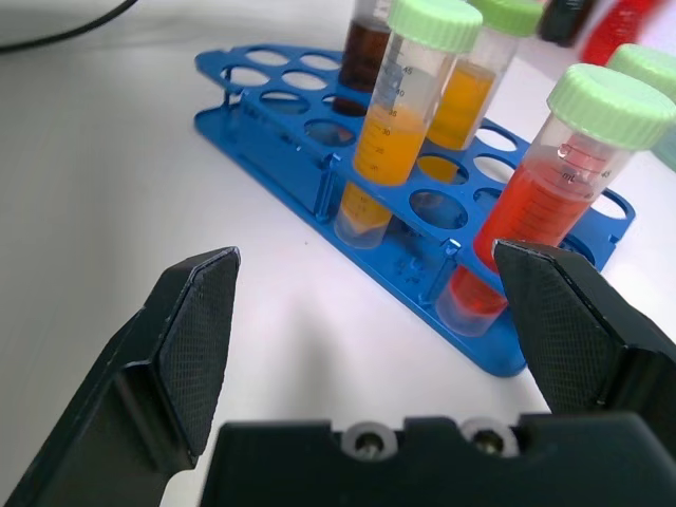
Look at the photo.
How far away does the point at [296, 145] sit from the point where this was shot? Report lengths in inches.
8.3 inches.
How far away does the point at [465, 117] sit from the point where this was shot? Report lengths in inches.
8.9 inches.
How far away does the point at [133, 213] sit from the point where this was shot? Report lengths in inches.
8.0 inches.
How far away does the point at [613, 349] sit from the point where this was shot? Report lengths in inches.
2.5 inches.
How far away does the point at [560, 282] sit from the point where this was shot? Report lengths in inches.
2.9 inches.
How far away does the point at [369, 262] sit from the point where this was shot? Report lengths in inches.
8.4 inches.
